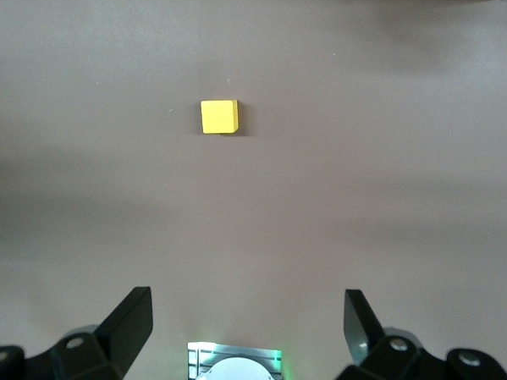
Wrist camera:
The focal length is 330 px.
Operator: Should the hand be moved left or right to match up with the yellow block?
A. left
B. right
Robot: A
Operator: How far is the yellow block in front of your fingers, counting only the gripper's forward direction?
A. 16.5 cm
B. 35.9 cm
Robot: B
